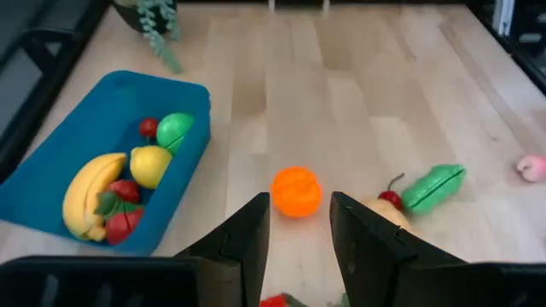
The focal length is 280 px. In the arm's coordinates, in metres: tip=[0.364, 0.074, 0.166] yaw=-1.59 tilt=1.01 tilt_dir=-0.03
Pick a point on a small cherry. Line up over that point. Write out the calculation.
Small cherry: at (389, 195)
Where the gripper would land: (285, 291)
Gap right in the image ≈ 0.110 m
Gap up in the image ≈ 0.091 m
Image right, in the arm's axes = (cos(yaw), sin(yaw)) = (cos(-1.59), sin(-1.59)) = (-0.019, -1.000)
Image up, in the arm's axes = (-sin(yaw), cos(yaw)) = (1.000, -0.019)
Move = gap right * image right + gap up * image up = 0.110 * (-0.019, -1.000) + 0.091 * (1.000, -0.019) = (0.089, -0.112) m
Target = tip + move = (0.364, 0.074) + (0.089, -0.112) = (0.453, -0.038) m
Length of the move = sqrt(0.089^2 + (-0.112)^2) = 0.143 m
Lined up already (within 0.02 m)? 0.143 >= 0.02, so no
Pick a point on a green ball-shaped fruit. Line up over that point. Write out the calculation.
Green ball-shaped fruit: at (175, 124)
Where the gripper would land: (285, 291)
Gap right in the image ≈ -0.117 m
Gap up in the image ≈ 0.158 m
Image right, in the arm's axes = (cos(yaw), sin(yaw)) = (cos(-1.59), sin(-1.59)) = (-0.019, -1.000)
Image up, in the arm's axes = (-sin(yaw), cos(yaw)) = (1.000, -0.019)
Move = gap right * image right + gap up * image up = -0.117 * (-0.019, -1.000) + 0.158 * (1.000, -0.019) = (0.160, 0.114) m
Target = tip + move = (0.364, 0.074) + (0.160, 0.114) = (0.524, 0.188) m
Length of the move = sqrt(0.160^2 + 0.114^2) = 0.196 m
Lined up already (within 0.02 m)? 0.196 >= 0.02, so no
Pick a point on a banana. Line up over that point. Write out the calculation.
Banana: at (99, 173)
Where the gripper would land: (285, 291)
Gap right in the image ≈ -0.186 m
Gap up in the image ≈ 0.104 m
Image right, in the arm's axes = (cos(yaw), sin(yaw)) = (cos(-1.59), sin(-1.59)) = (-0.019, -1.000)
Image up, in the arm's axes = (-sin(yaw), cos(yaw)) = (1.000, -0.019)
Move = gap right * image right + gap up * image up = -0.186 * (-0.019, -1.000) + 0.104 * (1.000, -0.019) = (0.108, 0.184) m
Target = tip + move = (0.364, 0.074) + (0.108, 0.184) = (0.472, 0.258) m
Length of the move = sqrt(0.108^2 + 0.184^2) = 0.213 m
Lined up already (within 0.02 m)? 0.213 >= 0.02, so no
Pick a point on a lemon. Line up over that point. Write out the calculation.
Lemon: at (150, 157)
Where the gripper would land: (285, 291)
Gap right in the image ≈ -0.134 m
Gap up in the image ≈ 0.117 m
Image right, in the arm's axes = (cos(yaw), sin(yaw)) = (cos(-1.59), sin(-1.59)) = (-0.019, -1.000)
Image up, in the arm's axes = (-sin(yaw), cos(yaw)) = (1.000, -0.019)
Move = gap right * image right + gap up * image up = -0.134 * (-0.019, -1.000) + 0.117 * (1.000, -0.019) = (0.120, 0.132) m
Target = tip + move = (0.364, 0.074) + (0.120, 0.132) = (0.484, 0.206) m
Length of the move = sqrt(0.120^2 + 0.132^2) = 0.178 m
Lined up already (within 0.02 m)? 0.178 >= 0.02, so no
